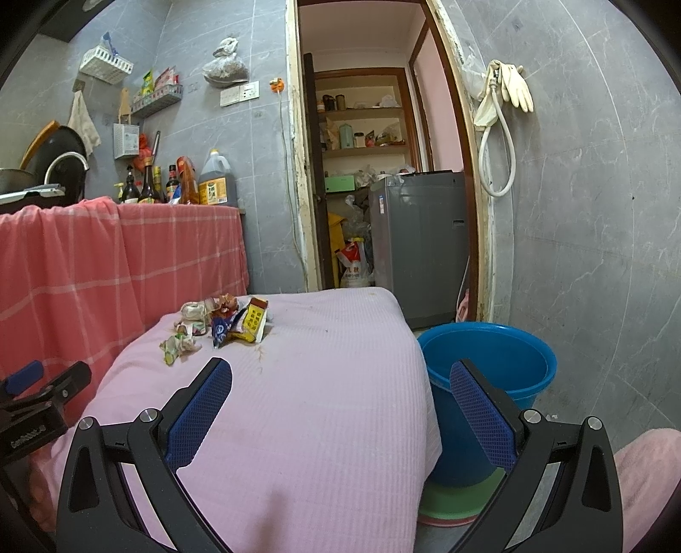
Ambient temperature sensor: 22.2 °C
Work out how far the pink cloth located at column 298, row 404 is from the camera's viewpoint. Report lengths in cm. -> 20.8 cm
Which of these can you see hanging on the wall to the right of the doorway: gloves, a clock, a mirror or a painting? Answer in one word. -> Gloves
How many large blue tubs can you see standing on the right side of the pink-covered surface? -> There is one large blue tub there.
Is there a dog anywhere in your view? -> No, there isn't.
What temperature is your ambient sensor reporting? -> My ambient sensor is reporting 22.2 °C.
Does the grey washing machine located at column 422, row 243 fall at a range of less than 60 cm from the camera? True or false? -> false
Which is at less depth: point column 356, row 264 or the blue bucket located at column 498, row 357? -> the blue bucket located at column 498, row 357
